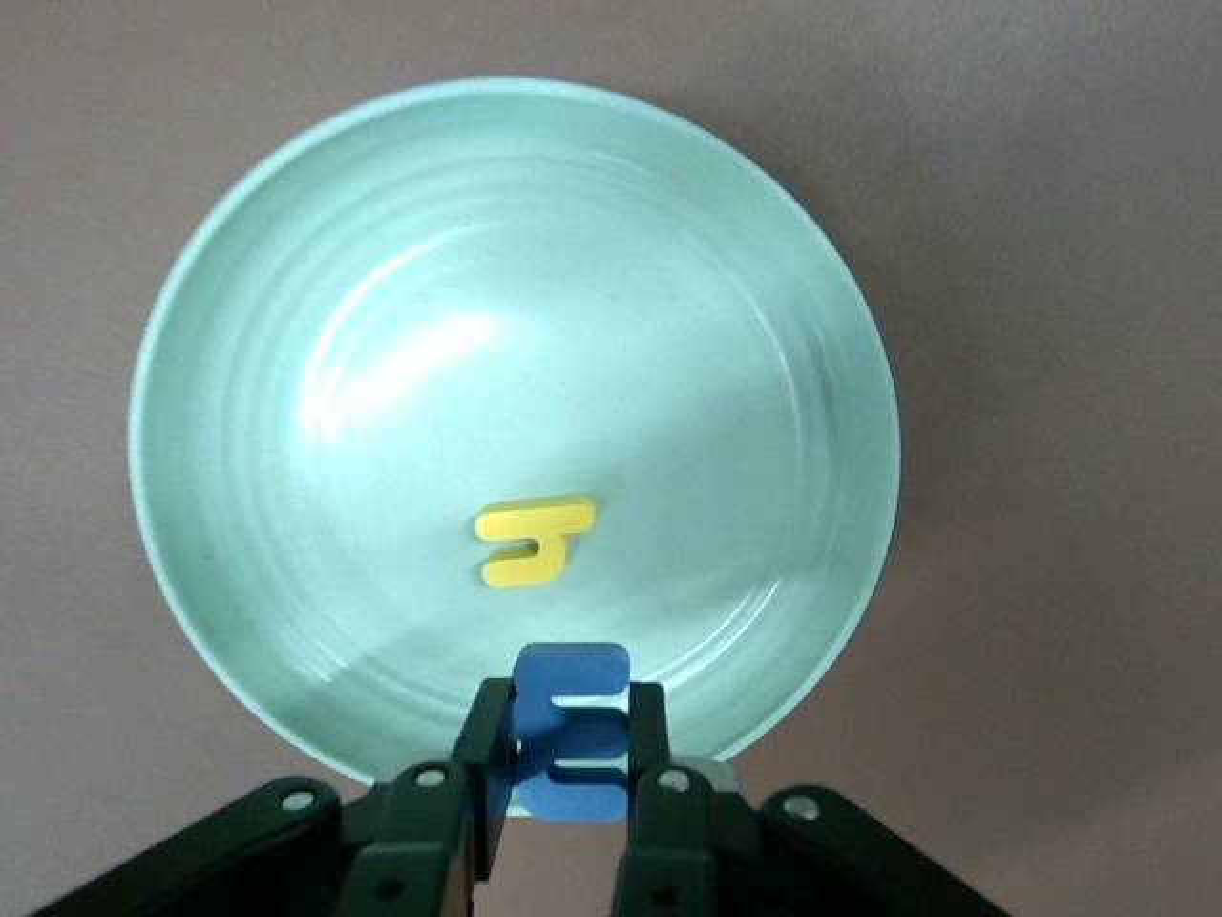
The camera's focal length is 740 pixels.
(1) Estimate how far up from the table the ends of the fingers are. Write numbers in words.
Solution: Seven centimetres
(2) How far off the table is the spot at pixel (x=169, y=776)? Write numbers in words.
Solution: Zero centimetres
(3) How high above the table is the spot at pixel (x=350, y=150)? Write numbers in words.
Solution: Two centimetres
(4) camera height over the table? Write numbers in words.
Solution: Twenty-one centimetres
